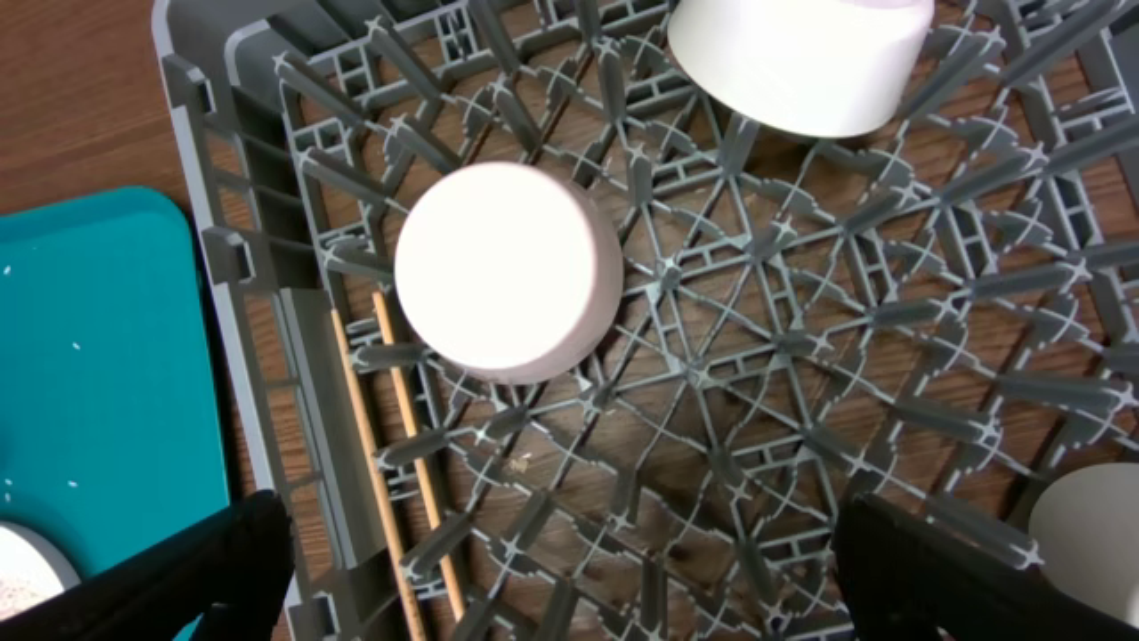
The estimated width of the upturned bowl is 0.111 metres.
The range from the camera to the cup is 0.239 metres.
